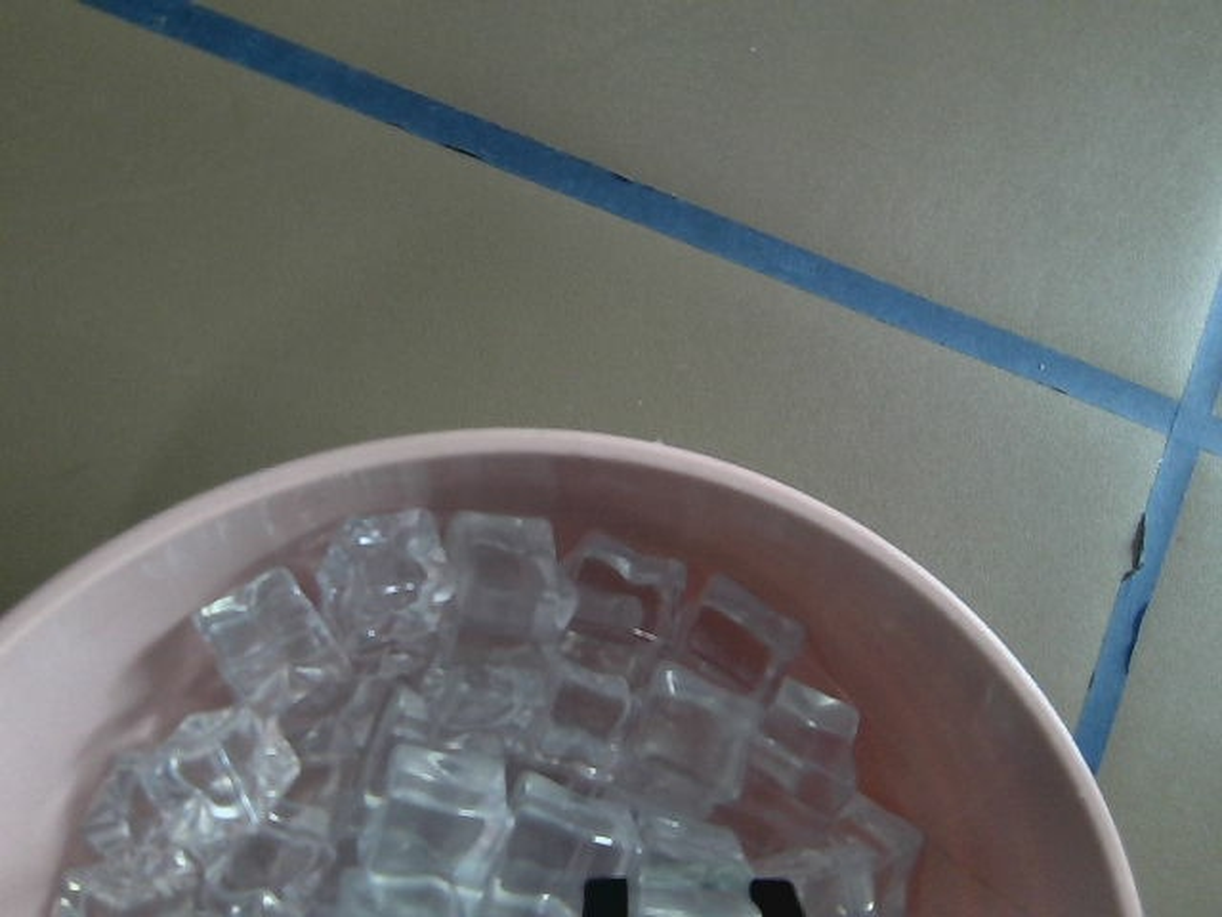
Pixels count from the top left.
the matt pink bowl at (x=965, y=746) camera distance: 159 millimeters
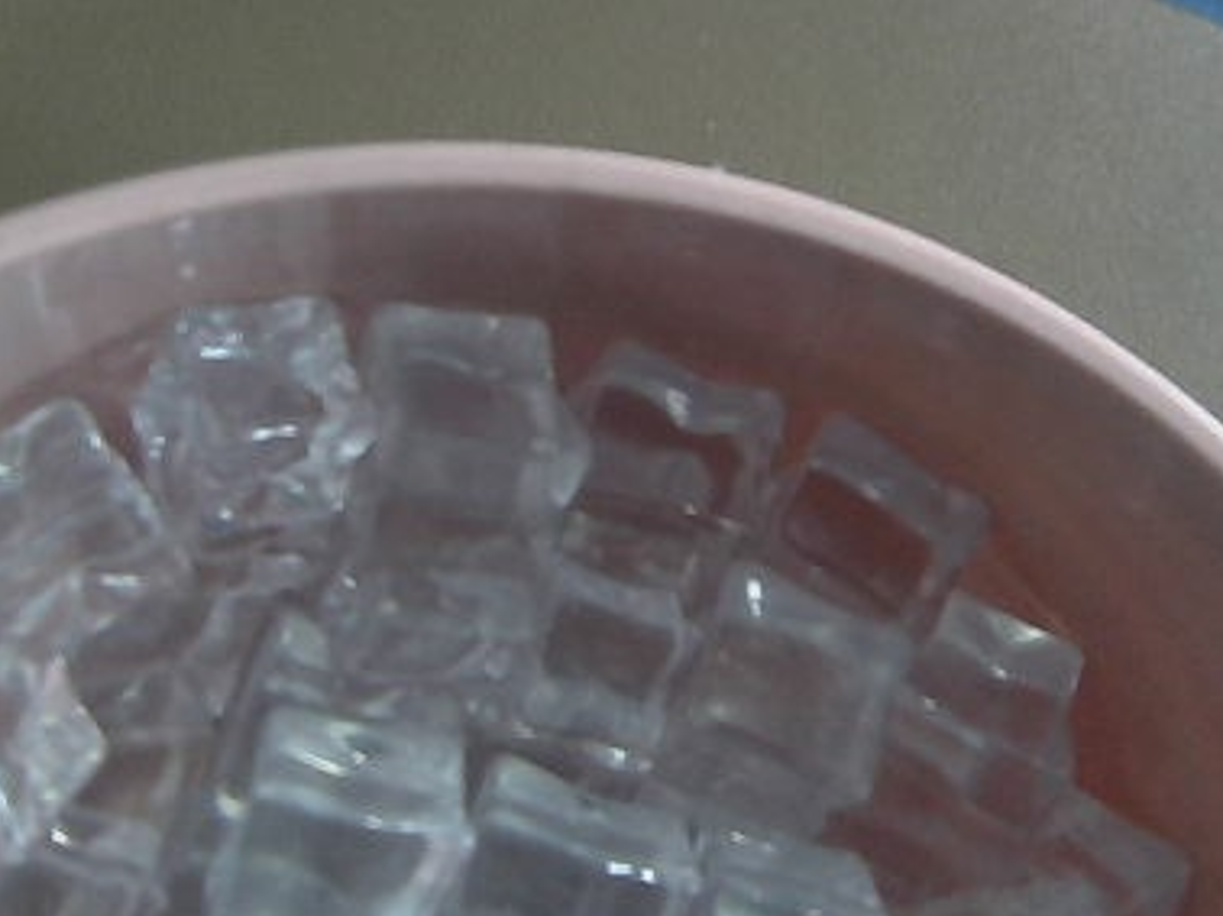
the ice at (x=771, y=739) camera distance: 168 millimeters
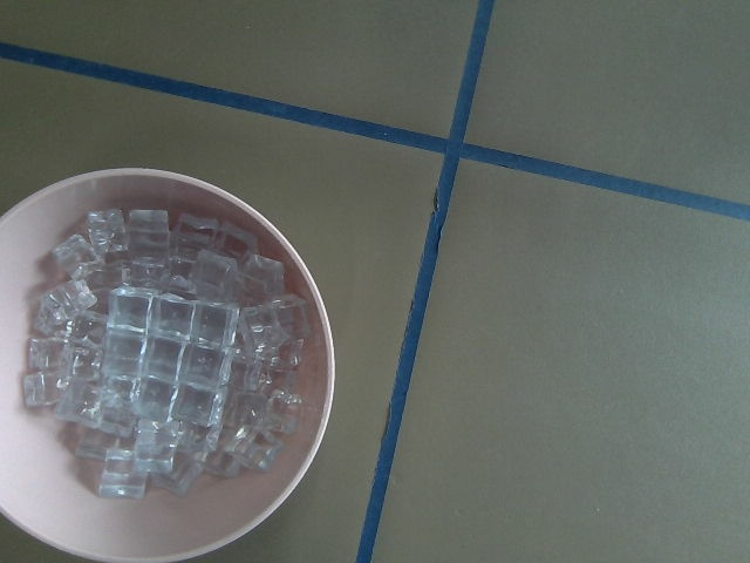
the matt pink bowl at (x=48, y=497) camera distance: 302 millimeters
